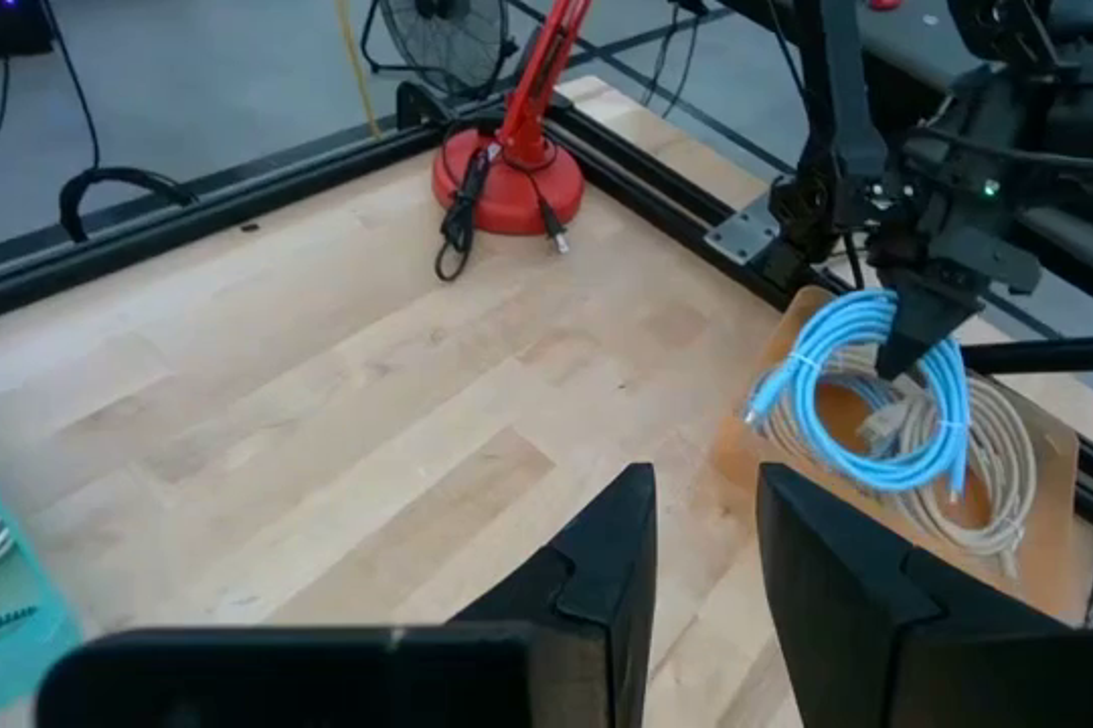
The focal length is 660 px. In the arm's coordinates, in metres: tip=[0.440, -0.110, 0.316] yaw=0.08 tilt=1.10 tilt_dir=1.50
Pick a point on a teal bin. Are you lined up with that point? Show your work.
Teal bin: pixel (33, 625)
Going straight down, the gripper lands: below the image
Offset right in the image ≈ -0.246 m
Offset up in the image ≈ 0.066 m
Image right, in the arm's axes = (cos(yaw), sin(yaw)) = (cos(0.08), sin(0.08)) = (0.997, 0.080)
Image up, in the arm's axes = (-sin(yaw), cos(yaw)) = (-0.080, 0.997)
Move = offset right × image right + offset up × image up = -0.246 × (0.997, 0.080) + 0.066 × (-0.080, 0.997) = (-0.251, 0.046) m
Target = tip + move = (0.440, -0.110) + (-0.251, 0.046) = (0.189, -0.064) m
Length of the move = √((-0.251)² + 0.046²) = 0.255 m
Lined up (within 0.02 m)? 0.255 ≥ 0.02, so no
